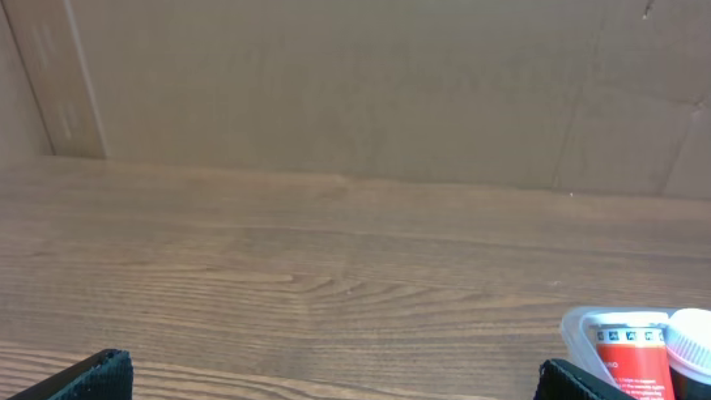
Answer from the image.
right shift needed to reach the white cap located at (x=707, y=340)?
Yes.
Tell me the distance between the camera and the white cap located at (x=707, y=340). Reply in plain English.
Approximately 18.9 centimeters.
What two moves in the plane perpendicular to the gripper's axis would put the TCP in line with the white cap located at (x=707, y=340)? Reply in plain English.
Shift 16.9 centimeters to the right and 5.8 centimeters down.
